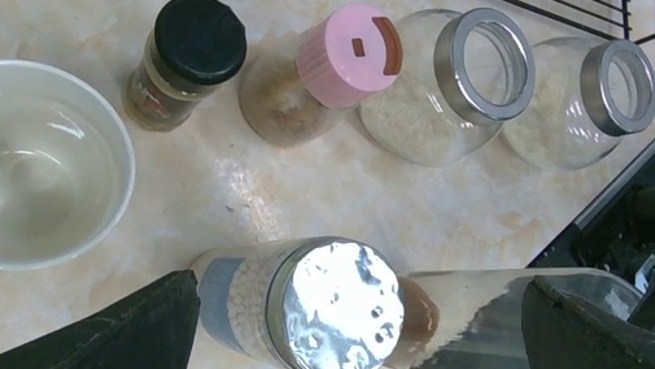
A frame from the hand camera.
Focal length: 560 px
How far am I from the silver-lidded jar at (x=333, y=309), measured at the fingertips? 7.0 centimetres
